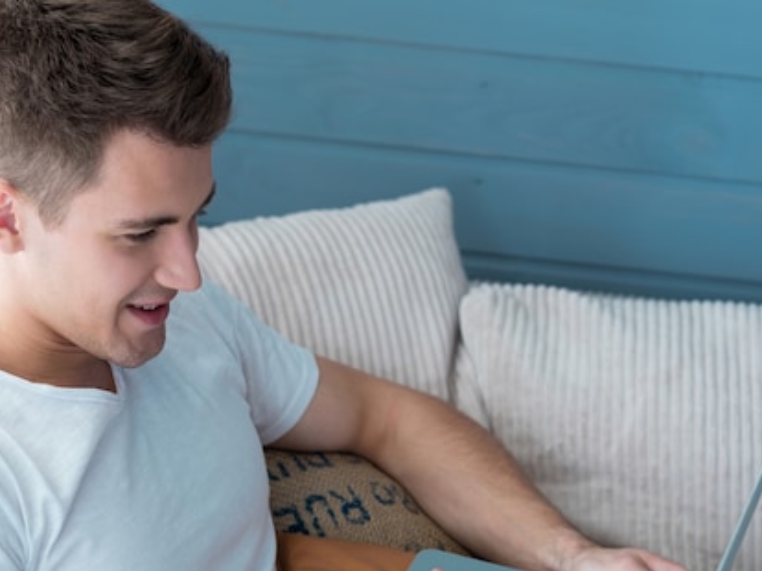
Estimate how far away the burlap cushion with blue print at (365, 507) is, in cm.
171.2
